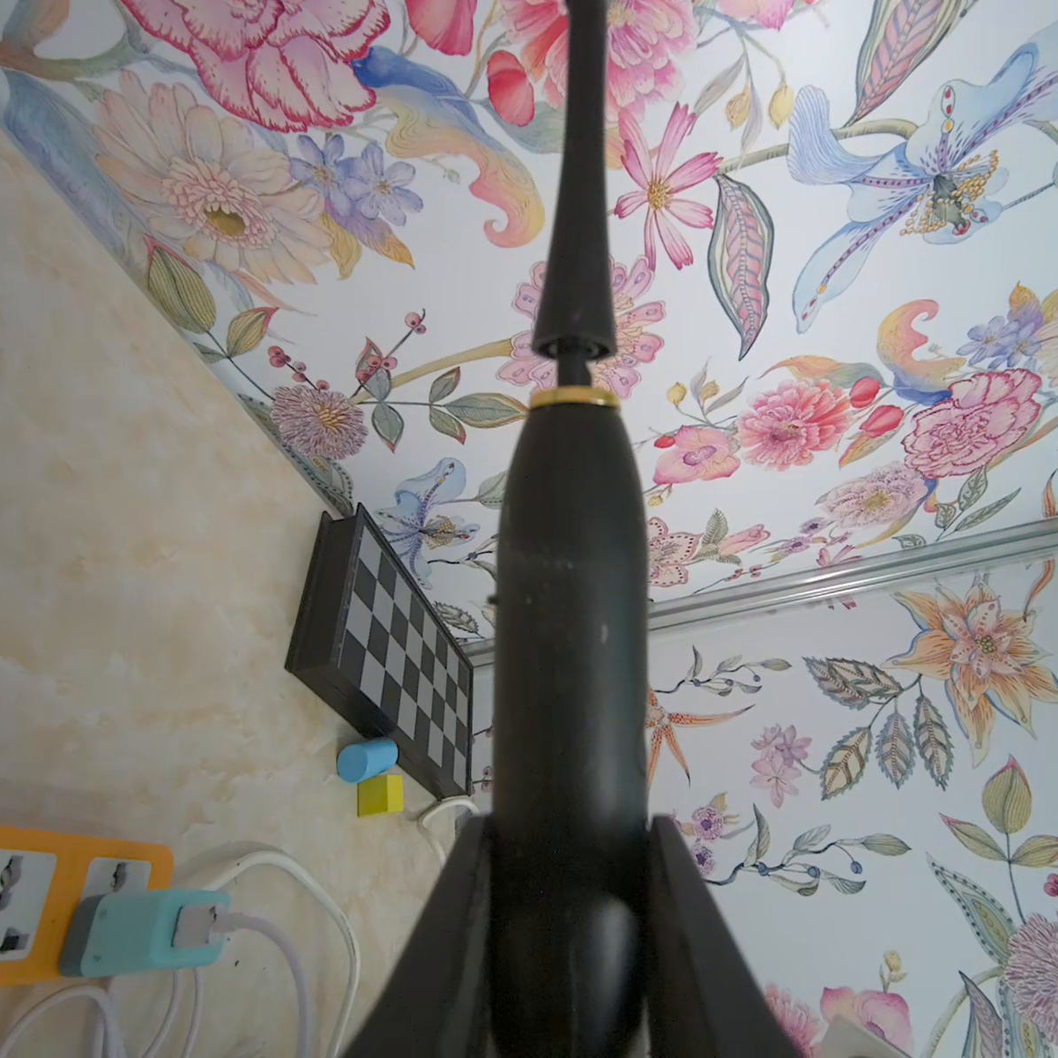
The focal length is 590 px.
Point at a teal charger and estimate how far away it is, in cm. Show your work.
Pixel: (130, 931)
Edges: (66, 938), (209, 927)
Size in pixels = √((209 - 66)² + (938 - 927)²) = 143 px
Actual size ≈ 5.9 cm
Distance from the camera = focal length · actual size / size in pixels = 590 · 5.9 / 143 = 24.3 cm
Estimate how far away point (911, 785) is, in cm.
72.7
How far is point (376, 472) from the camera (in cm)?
60.0
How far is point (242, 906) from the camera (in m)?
0.37
